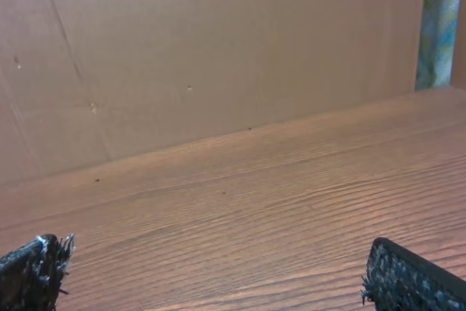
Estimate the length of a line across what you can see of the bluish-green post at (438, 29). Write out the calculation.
Real size ≈ 7.4 cm
Edges: (421, 28), (456, 32)
Size in the image = sqrt((456 - 421)^2 + (32 - 28)^2) = 35 px
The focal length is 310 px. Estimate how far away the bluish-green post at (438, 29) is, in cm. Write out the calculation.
Depth = focal length * real size / size in the image = 310 * 7.4 / 35 = 65.5 cm
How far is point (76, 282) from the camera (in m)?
0.352
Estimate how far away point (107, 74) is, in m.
0.578
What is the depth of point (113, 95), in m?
0.594
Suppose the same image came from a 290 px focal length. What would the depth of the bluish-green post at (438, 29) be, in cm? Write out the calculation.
Depth = focal length * real size / size in the image = 290 * 7.4 / 35 = 61.3 cm
